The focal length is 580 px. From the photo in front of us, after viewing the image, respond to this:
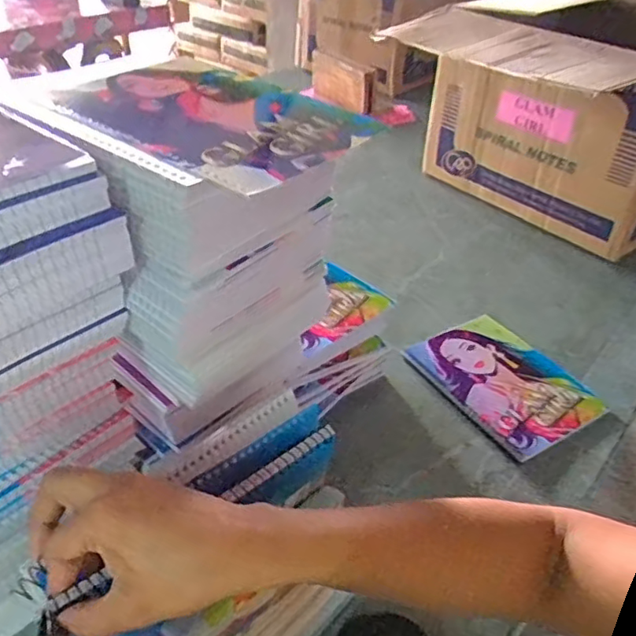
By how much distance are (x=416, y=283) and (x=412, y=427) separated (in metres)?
0.288

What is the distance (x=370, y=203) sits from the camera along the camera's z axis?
1.034m

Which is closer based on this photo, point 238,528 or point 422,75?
point 238,528

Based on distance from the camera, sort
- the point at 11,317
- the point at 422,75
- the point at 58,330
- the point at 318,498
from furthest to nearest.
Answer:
1. the point at 422,75
2. the point at 318,498
3. the point at 58,330
4. the point at 11,317

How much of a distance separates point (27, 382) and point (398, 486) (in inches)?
14.90

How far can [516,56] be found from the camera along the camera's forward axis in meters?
0.839

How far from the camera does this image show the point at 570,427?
65.1 cm

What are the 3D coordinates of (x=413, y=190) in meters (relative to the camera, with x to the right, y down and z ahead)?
(0.182, -0.242, 1.102)

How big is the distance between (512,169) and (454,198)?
119 millimetres

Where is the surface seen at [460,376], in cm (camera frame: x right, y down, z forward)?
(17.4, 7.1, 70.6)

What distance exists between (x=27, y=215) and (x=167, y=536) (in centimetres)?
16.9

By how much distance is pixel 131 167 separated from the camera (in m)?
0.315

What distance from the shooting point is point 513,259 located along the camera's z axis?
3.082ft

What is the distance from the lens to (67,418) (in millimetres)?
376

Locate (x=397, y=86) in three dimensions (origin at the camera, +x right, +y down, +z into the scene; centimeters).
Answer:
(20.4, -59.3, 148.2)

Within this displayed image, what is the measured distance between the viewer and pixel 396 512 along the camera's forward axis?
347 mm

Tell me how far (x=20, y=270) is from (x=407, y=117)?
129.9cm

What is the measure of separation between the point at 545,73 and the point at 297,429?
0.640 metres

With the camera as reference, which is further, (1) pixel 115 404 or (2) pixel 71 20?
(2) pixel 71 20

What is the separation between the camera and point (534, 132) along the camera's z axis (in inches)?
37.88

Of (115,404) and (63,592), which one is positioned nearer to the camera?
(63,592)

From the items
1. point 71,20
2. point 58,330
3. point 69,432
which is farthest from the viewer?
point 71,20

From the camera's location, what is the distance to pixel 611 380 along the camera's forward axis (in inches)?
28.45
